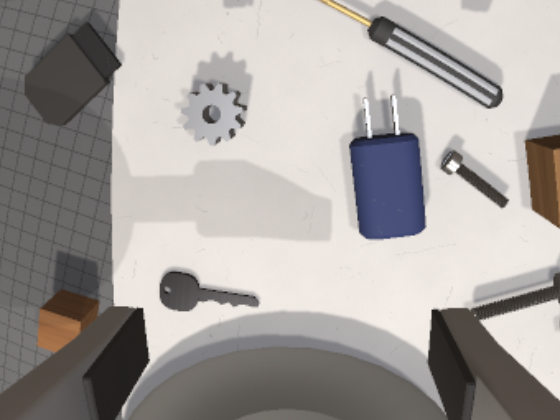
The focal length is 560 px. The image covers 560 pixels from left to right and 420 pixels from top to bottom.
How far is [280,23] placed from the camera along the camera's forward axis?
9.96 inches

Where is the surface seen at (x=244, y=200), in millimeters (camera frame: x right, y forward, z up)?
(-17, 274, 5)

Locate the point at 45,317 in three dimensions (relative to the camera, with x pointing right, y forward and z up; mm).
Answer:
(-122, 269, -53)

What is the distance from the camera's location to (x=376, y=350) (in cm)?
28.8

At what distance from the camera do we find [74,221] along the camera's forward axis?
285mm

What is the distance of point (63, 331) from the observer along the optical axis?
270 mm

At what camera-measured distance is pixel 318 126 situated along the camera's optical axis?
0.263 metres

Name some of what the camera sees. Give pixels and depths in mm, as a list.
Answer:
- gear (203,117): 251 mm
- key (191,294): 284 mm
- screwdriver (425,56): 240 mm
- bolt (471,177): 255 mm
- plug (387,182): 246 mm

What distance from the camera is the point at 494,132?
0.845 feet

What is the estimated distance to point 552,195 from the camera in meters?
0.232

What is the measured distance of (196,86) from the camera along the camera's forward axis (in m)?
0.262
